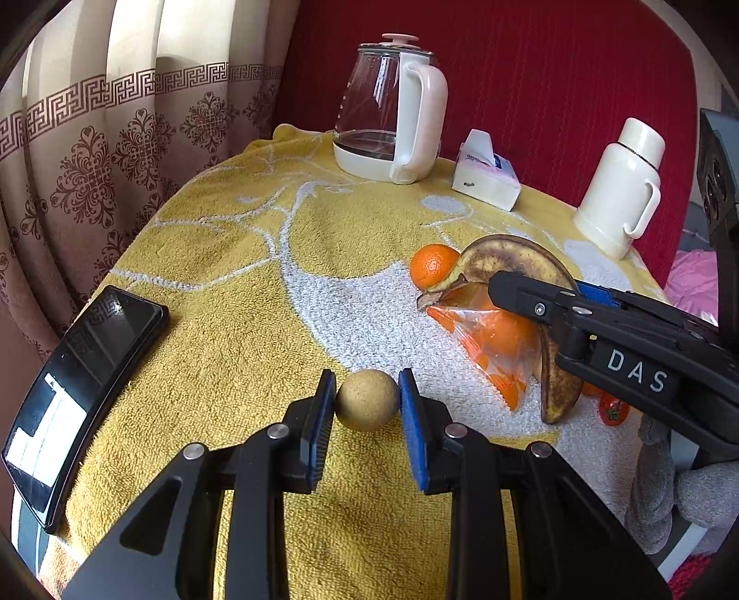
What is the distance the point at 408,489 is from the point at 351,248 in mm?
178

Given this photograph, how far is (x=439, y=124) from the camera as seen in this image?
24.5cm

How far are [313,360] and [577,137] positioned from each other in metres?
1.075

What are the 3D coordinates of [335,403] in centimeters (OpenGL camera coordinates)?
(-1.3, -4.0, -10.9)

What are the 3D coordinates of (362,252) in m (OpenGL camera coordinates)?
(-0.003, 0.041, -0.223)

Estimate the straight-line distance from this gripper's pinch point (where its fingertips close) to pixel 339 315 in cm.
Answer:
5.5

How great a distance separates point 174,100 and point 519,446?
29.53 inches

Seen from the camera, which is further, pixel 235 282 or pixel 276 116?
pixel 276 116

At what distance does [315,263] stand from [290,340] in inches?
2.67

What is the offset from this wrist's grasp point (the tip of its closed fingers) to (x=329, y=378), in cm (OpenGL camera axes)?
(-1.4, 0.5, 2.2)

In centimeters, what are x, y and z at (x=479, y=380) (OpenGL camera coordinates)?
(6.7, -4.5, -15.5)

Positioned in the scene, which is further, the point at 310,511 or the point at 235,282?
the point at 235,282

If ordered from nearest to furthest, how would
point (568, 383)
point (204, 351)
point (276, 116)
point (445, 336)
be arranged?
point (568, 383)
point (204, 351)
point (445, 336)
point (276, 116)

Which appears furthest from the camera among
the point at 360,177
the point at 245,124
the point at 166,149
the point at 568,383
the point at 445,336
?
the point at 245,124

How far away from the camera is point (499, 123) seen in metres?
0.701

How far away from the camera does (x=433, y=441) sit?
7.4cm

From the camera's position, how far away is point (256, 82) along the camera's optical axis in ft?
1.863

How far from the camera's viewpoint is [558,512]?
4.1 cm

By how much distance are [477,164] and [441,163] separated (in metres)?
0.107

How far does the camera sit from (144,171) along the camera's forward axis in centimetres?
33.3

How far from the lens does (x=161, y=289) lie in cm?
16.6

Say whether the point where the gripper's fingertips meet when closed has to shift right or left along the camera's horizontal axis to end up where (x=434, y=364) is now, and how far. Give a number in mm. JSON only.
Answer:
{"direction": "right", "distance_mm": 40}

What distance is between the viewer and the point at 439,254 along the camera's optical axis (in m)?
0.181

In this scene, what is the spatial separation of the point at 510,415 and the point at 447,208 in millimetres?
239

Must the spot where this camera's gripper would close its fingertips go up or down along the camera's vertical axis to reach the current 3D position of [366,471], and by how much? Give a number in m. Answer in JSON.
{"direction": "down", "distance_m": 0.040}

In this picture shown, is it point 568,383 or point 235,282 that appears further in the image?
point 235,282

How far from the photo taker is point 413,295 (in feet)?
0.648
